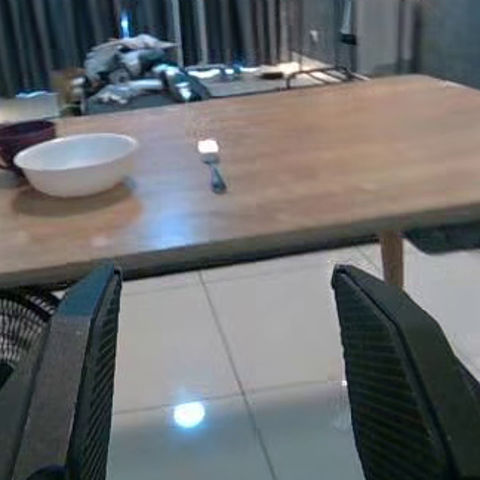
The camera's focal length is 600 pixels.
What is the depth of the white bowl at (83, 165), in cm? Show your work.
Real span ≈ 13.8 cm
Edges: (23, 170), (132, 161)
Span in pixels = √((132 - 23)² + (170 - 161)²) = 109 px
Depth = focal length · real span / span in pixels = 600 · 13.8 / 109 = 76.0 cm
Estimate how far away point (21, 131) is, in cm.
89.7
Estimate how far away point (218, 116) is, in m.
1.145
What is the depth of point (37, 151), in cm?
82.0
